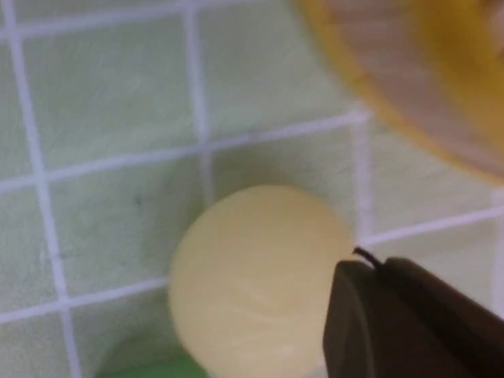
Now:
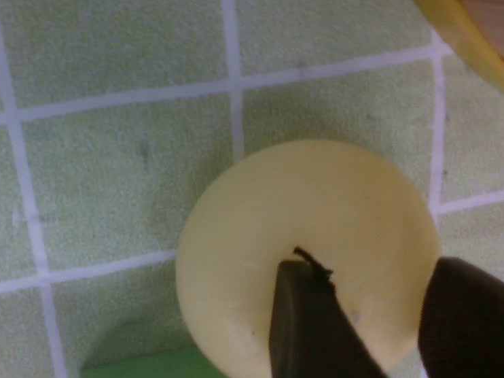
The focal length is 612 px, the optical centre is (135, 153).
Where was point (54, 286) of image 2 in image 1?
[71, 310]
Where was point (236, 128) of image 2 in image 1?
[207, 181]
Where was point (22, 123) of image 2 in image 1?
[47, 182]
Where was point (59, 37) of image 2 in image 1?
[73, 119]
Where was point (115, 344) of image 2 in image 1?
[123, 357]
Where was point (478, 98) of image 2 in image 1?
[392, 152]
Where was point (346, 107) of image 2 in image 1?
[289, 162]
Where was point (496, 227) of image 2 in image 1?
[422, 253]
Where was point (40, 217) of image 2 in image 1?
[61, 255]
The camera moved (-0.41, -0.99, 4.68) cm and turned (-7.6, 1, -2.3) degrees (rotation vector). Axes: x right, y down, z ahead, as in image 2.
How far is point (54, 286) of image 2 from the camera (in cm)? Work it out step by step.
Same point in image 1: (71, 310)
Lens distortion: small
Corrected for the turn = (71, 310) rotated by (7.6, -1, 2.3) degrees = (57, 223)
Disparity in y = 223 - 286 = -63 px
Pixels from centre = 223 - 153 = 70 px
Depth = (focal length * move down - pixels from centre * move ahead) / disparity = (612 * (-0.99) - 70 * 4.68) / (-63) = (-605.88 - 327.6) / (-63) = -933.48 / (-63) = 14.8 cm
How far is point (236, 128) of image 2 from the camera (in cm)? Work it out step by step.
Same point in image 1: (207, 181)
Lens distortion: small
Corrected for the turn = (207, 181) rotated by (7.6, -1, 2.3) degrees = (197, 102)
Disparity in x = 197 - 236 = -39 px
Pixels from centre = 197 - 135 = 62 px
Depth = (focal length * move right - pixels from centre * move ahead) / disparity = (612 * (-0.41) - 62 * 4.68) / (-39) = (-250.92 - 290.16) / (-39) = -541.08 / (-39) = 13.9 cm
